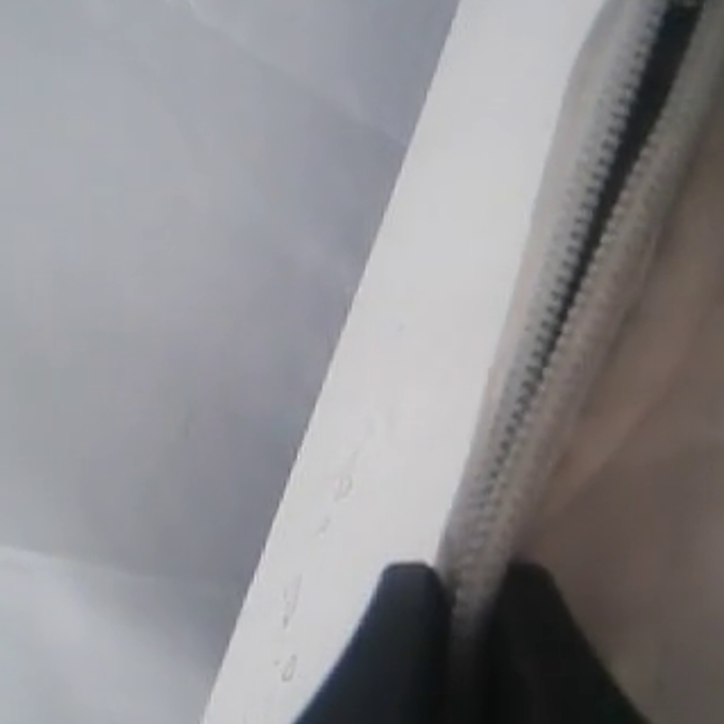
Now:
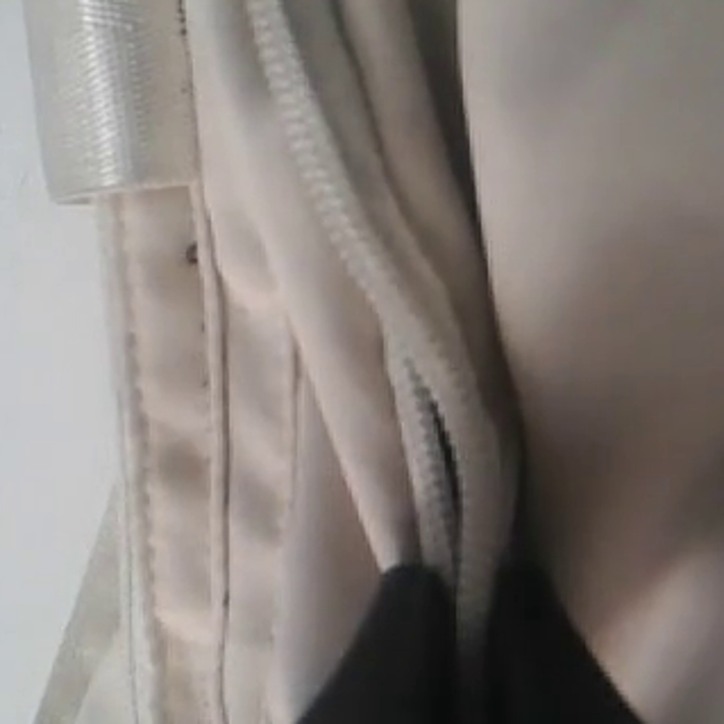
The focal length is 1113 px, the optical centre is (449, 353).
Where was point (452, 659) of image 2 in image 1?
on the gripper
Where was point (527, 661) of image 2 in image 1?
on the gripper
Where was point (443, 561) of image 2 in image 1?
moved
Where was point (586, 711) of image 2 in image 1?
on the gripper
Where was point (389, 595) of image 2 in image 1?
on the gripper
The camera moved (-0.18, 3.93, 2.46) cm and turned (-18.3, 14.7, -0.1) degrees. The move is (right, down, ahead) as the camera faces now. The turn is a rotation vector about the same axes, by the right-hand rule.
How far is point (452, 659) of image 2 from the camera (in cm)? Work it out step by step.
Match in image 1: it moves with the camera, so can't triangulate
Depth ≈ 10.1 cm
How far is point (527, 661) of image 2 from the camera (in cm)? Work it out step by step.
Match in image 1: it moves with the camera, so can't triangulate
Depth ≈ 9.4 cm
